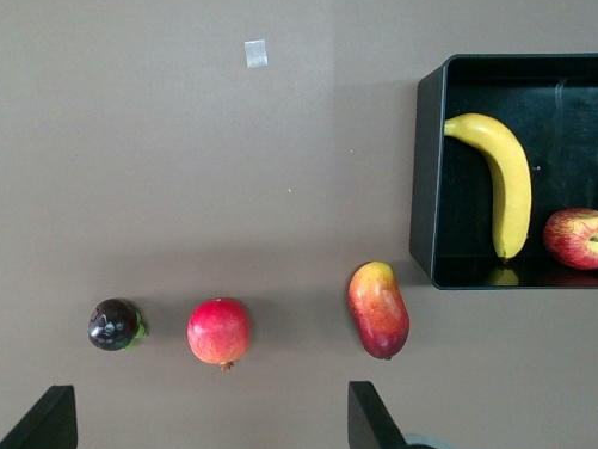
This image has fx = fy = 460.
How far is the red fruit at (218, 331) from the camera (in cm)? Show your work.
Physical span ≈ 7.6 cm
Edges: (218, 299), (218, 364)
Apparent span = 364 - 299 = 65 px
Distance = focal length · physical span / apparent span = 460 · 7.6 / 65 = 53.8 cm
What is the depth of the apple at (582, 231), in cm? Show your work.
Physical span ≈ 7.0 cm
Edges: (582, 208), (582, 269)
Apparent span = 269 - 208 = 61 px
Distance = focal length · physical span / apparent span = 460 · 7.0 / 61 = 52.8 cm
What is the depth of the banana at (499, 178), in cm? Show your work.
Physical span ≈ 16.4 cm
Edges: (471, 114), (526, 238)
Apparent span = √((526 - 471)² + (238 - 114)²) = 136 px
Distance = focal length · physical span / apparent span = 460 · 16.4 / 136 = 55.5 cm
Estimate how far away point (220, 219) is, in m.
0.581
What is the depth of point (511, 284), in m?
0.475
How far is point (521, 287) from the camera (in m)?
0.471
